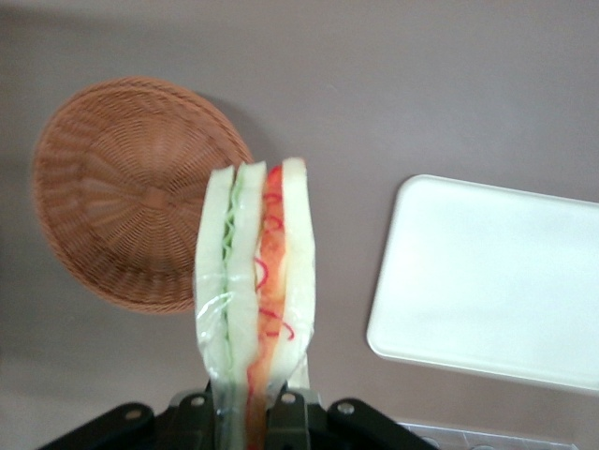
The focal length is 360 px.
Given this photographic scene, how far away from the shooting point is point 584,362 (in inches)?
20.72

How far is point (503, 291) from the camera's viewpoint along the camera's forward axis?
507mm

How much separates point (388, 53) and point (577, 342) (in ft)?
1.586

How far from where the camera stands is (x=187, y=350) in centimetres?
55.0

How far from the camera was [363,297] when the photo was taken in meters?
0.520

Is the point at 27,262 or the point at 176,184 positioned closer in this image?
the point at 176,184

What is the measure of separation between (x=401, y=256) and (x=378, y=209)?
73 millimetres

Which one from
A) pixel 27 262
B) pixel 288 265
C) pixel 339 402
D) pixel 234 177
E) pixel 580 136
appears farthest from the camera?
pixel 27 262

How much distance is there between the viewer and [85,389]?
1.883ft

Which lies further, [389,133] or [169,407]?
[389,133]

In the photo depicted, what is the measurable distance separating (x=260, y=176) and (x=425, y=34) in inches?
14.87

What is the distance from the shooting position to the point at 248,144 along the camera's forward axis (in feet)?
1.572

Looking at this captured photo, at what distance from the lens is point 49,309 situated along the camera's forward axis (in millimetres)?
546

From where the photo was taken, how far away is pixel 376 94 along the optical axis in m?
0.460

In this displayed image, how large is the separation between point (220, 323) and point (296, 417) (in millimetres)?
53

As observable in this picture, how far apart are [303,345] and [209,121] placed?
342mm

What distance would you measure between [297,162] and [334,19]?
340mm

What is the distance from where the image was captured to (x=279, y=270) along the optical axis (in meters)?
0.153

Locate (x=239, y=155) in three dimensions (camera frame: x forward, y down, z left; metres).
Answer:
(0.426, -0.087, 0.074)

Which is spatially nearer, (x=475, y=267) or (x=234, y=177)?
(x=234, y=177)

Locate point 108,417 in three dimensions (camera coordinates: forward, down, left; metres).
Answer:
(0.101, 0.053, 0.055)

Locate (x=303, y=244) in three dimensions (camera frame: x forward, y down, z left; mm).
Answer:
(160, 6, -1)

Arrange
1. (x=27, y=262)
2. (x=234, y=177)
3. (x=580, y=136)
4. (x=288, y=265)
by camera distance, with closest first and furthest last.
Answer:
(x=288, y=265) → (x=234, y=177) → (x=580, y=136) → (x=27, y=262)
